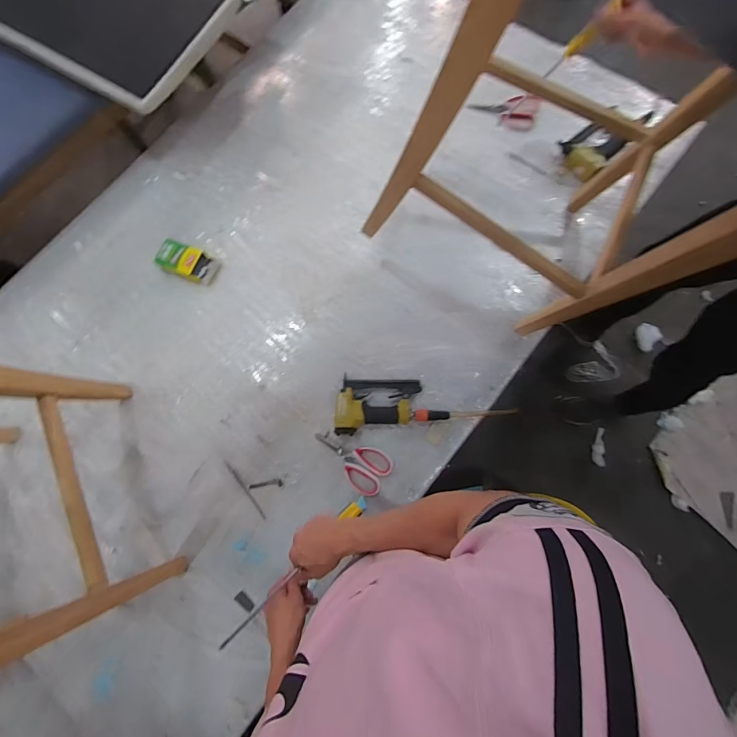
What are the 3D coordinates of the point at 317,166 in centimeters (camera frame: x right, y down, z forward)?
(-14.3, -56.4, 107.7)

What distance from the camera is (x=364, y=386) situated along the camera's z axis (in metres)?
0.900

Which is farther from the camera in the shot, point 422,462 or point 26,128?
point 26,128

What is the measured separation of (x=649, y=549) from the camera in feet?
4.436

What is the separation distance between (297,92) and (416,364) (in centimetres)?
92.3

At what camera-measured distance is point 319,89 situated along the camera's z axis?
113.6 cm

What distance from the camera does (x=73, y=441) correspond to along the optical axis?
0.908 m

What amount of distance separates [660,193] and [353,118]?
1.886 metres

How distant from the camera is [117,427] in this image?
3.028 ft

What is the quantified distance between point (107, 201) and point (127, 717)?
4.063 feet

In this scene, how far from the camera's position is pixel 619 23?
73.8 centimetres

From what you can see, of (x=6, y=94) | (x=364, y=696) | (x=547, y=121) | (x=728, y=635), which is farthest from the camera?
(x=728, y=635)

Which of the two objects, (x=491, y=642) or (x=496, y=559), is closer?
(x=491, y=642)

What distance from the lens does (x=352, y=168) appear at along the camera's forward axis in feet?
3.450

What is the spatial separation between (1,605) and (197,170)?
1.140 meters

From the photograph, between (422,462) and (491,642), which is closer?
(491,642)

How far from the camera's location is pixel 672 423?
4.615 ft

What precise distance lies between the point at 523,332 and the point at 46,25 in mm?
1613

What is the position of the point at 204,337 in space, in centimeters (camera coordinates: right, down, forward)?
(-41.0, -7.8, 96.5)

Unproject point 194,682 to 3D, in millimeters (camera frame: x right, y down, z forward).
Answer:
(-353, 636, 782)

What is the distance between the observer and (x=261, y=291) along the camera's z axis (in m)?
0.974

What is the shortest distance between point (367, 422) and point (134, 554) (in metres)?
0.579

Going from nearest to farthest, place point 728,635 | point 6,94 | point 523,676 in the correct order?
1. point 523,676
2. point 6,94
3. point 728,635
